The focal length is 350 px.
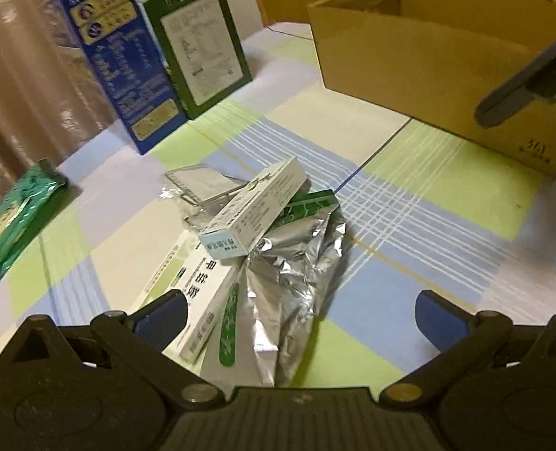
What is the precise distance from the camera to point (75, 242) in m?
0.398

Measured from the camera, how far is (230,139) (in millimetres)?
445

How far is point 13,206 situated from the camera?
410 mm

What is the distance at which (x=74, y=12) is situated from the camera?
0.308 meters

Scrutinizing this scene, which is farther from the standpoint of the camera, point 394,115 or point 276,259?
point 394,115

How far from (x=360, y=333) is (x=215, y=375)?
4.38 inches

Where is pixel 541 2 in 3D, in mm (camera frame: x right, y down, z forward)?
(340, -290, 286)

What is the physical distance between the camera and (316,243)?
274 millimetres

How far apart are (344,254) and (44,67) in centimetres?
133.5

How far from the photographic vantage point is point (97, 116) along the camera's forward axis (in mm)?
1256

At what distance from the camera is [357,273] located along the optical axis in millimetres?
280

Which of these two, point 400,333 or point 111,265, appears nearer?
point 400,333

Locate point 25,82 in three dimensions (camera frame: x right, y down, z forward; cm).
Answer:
(-97.5, -52.1, 98.5)

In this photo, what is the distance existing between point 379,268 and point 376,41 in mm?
248

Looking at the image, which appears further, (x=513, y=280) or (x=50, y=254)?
(x=50, y=254)

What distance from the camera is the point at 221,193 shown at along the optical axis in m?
0.318

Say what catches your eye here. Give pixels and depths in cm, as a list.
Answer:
- slim white carton (254, 209): 27.3 cm
- cardboard box (441, 50): 28.1 cm
- foil pouches (291, 279): 26.8 cm

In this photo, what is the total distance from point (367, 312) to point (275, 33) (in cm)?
63.1
